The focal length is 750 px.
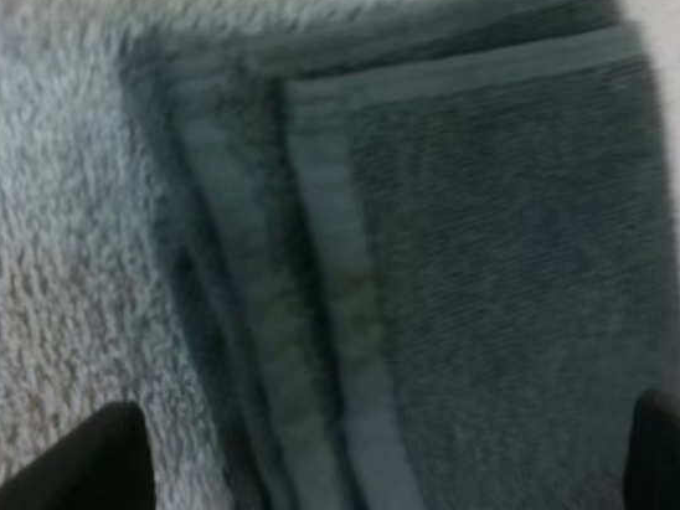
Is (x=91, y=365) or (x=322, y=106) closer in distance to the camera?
(x=91, y=365)

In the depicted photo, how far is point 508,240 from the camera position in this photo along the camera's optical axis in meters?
0.148

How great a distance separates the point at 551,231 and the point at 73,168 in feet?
0.312

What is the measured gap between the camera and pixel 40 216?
140 millimetres

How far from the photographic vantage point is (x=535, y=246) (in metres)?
0.152

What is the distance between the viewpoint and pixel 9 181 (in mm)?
138

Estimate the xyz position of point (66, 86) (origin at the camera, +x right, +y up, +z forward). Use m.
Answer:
(-0.052, 0.032, 0.146)

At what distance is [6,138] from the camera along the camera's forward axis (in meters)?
0.138

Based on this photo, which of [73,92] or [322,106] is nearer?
[73,92]

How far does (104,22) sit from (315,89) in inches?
1.93

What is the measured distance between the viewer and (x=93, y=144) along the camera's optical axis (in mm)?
148

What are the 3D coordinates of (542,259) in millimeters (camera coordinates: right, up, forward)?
(41, -1, 153)

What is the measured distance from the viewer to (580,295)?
0.161m

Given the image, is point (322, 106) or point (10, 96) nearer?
point (10, 96)

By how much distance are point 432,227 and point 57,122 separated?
73mm

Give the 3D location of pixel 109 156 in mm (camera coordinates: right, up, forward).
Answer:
(-45, 19, 150)

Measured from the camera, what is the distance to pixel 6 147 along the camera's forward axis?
5.44 inches

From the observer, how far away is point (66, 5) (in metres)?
0.147

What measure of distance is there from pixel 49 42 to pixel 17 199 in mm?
31

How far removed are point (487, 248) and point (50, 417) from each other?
0.283 ft
